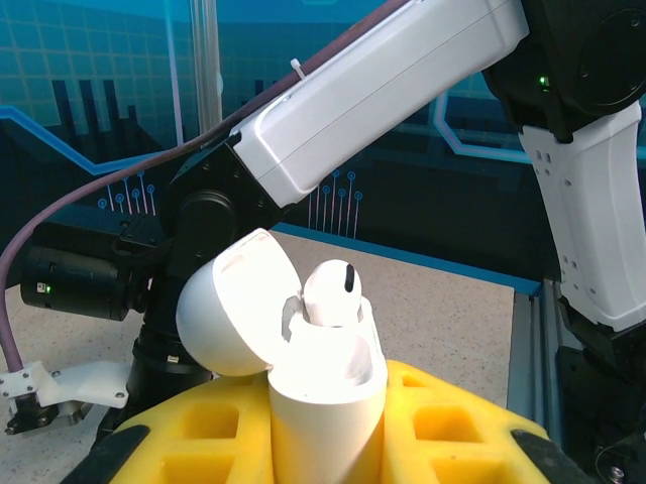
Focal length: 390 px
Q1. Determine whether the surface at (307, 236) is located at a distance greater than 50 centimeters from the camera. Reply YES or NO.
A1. YES

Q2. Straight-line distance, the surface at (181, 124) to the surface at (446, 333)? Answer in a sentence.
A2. Between the surface at (181, 124) and the surface at (446, 333), the distance is 67.6 centimeters.

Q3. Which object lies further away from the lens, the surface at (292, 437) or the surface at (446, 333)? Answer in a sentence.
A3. Measured from the camera, the farther of the surface at (292, 437) and the surface at (446, 333) is the surface at (446, 333).

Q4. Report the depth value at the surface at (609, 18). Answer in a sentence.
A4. The distance from the camera to the surface at (609, 18) is 21.1 centimeters.

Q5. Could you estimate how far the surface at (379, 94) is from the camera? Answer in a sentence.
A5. By my estimate, the surface at (379, 94) is 22.7 centimeters from the camera.

